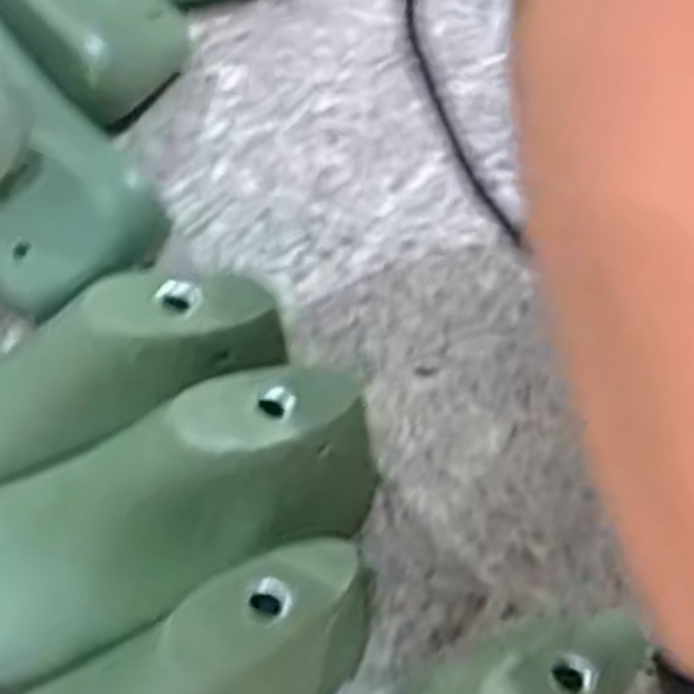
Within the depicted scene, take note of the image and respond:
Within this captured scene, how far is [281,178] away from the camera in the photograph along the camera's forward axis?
0.585 m

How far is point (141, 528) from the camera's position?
401mm

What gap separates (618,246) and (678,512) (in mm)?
55

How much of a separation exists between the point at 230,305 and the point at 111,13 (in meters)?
0.227

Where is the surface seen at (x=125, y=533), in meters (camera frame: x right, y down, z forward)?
(-0.077, 0.065, 0.399)

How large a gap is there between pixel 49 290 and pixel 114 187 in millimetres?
55

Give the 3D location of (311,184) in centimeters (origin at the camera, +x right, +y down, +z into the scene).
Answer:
(-1.8, -7.9, 58.4)

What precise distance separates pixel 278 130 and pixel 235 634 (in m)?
0.316

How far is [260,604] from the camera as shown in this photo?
36.7cm

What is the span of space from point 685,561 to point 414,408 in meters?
0.286

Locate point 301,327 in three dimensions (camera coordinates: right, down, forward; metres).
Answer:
(-0.021, -0.008, 0.532)

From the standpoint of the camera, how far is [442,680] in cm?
42.1

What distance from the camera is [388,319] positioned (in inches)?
21.27

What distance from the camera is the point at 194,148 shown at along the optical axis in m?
0.592

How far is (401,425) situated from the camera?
50.8 cm

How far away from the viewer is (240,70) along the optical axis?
627mm

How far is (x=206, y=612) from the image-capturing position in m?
0.365
